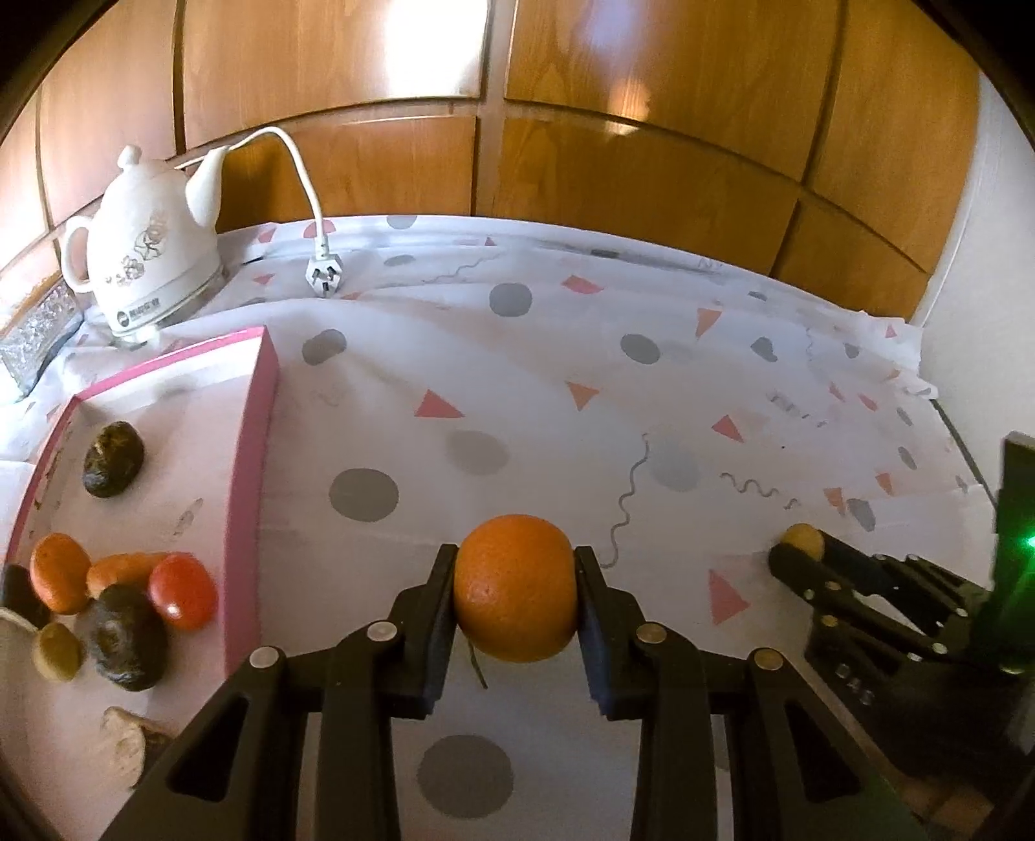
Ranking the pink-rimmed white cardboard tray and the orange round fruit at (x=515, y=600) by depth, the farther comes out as the pink-rimmed white cardboard tray.
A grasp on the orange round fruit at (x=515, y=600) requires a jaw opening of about 3.1cm.
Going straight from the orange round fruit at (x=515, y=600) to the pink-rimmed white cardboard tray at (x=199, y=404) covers 22.6cm.
